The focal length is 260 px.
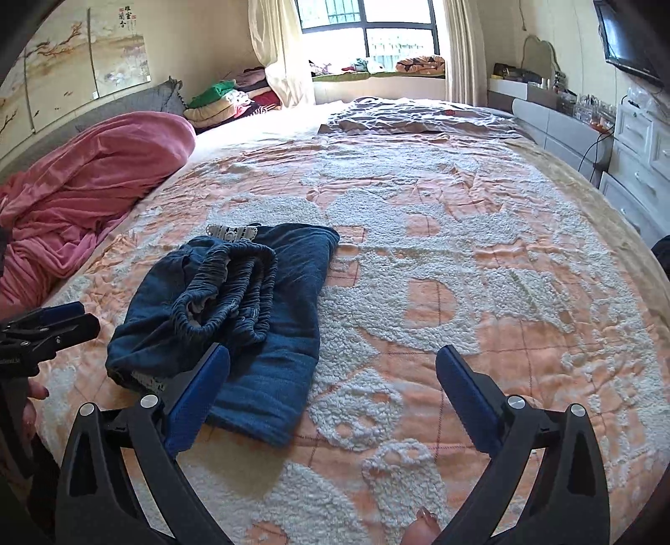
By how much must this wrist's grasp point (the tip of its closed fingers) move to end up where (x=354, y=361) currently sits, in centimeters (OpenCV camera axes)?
(1.5, 2.8, 5.9)

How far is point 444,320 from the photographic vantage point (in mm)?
198

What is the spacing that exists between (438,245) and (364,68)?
2.824 metres

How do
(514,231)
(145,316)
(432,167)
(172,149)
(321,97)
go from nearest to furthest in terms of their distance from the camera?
(145,316) < (514,231) < (432,167) < (172,149) < (321,97)

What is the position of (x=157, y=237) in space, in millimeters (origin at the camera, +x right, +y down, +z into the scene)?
(-337, -75, 408)

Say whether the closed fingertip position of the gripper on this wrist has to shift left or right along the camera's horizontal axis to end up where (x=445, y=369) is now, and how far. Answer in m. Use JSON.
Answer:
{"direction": "right", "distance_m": 0.047}

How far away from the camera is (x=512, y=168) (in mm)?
402

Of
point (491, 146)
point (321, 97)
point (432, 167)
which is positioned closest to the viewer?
point (432, 167)

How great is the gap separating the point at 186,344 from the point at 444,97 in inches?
115.18

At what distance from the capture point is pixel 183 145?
0.753 meters

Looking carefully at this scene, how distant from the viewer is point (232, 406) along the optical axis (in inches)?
5.82

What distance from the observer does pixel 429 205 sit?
1.094 ft

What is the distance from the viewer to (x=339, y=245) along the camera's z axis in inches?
11.35

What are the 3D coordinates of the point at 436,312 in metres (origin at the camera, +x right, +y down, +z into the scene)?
(0.089, 0.031, 0.207)

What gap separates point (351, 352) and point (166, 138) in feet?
3.015

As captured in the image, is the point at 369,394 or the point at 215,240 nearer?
the point at 369,394

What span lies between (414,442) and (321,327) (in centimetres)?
12.0

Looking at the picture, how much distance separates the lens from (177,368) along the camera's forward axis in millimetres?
158

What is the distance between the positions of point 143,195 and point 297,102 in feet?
6.611

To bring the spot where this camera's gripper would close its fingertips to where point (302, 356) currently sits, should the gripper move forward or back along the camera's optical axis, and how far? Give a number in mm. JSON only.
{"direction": "forward", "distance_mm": 48}

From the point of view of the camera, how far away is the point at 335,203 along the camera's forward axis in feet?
1.209

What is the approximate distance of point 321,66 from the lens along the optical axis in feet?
7.083

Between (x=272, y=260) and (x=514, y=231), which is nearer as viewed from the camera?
(x=272, y=260)

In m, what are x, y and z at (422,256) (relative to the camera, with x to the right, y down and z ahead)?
(0.094, -0.020, 0.259)

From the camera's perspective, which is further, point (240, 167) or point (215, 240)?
point (240, 167)

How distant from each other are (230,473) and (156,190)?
0.863 m

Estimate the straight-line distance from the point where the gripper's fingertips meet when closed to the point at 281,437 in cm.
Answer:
6.9
